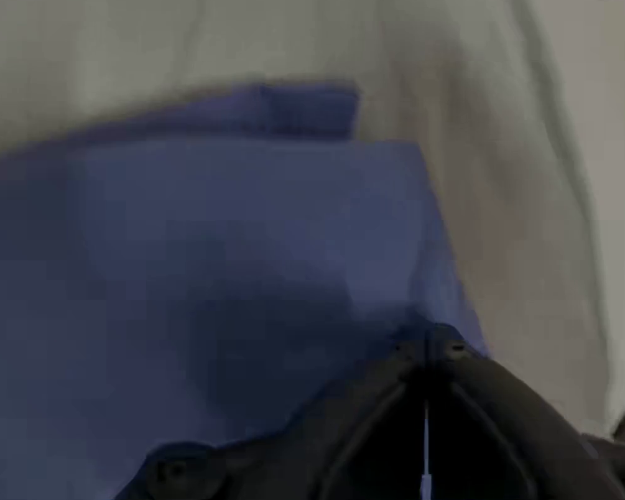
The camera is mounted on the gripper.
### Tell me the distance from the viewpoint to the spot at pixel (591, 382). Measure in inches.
About 6.4 inches

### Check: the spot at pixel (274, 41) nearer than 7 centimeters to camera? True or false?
False

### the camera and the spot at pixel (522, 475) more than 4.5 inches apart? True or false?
False

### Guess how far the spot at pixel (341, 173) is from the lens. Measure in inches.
About 5.1 inches

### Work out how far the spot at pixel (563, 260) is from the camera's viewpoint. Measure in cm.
About 15.8 centimeters

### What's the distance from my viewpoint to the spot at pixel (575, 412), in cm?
About 15.9 centimeters

